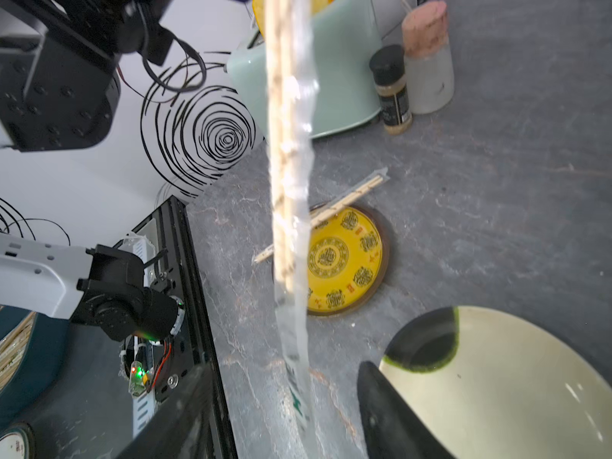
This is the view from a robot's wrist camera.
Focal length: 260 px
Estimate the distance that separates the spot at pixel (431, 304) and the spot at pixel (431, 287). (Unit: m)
My estimate is 0.016 m.
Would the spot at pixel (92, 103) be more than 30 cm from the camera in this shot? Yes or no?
no
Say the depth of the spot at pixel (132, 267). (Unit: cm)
The camera is 30.6 cm from the spot at pixel (132, 267).
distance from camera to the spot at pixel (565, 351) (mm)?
Looks like 202 mm.
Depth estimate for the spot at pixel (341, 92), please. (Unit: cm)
37.3 cm.
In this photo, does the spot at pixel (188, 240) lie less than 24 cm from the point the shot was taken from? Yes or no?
no
